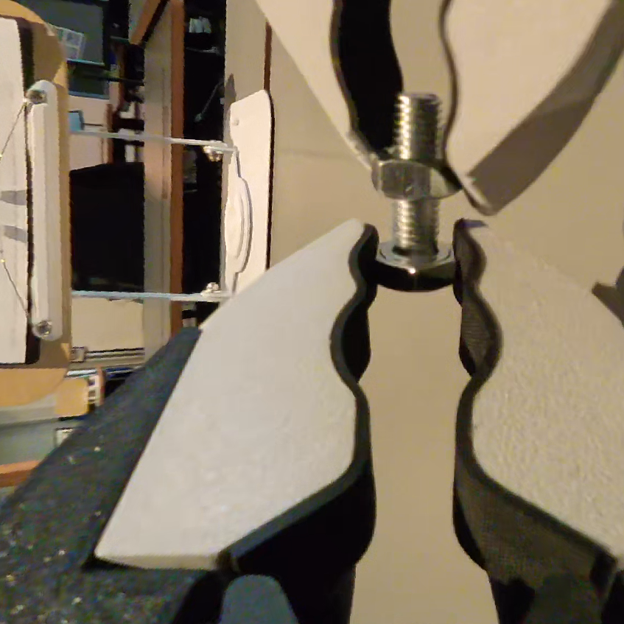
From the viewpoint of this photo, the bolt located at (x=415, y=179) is 0.11 metres away.
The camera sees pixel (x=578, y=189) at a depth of 0.17 metres.
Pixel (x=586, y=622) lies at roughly 0.06 metres from the camera.
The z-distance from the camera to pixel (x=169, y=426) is 0.08 metres.
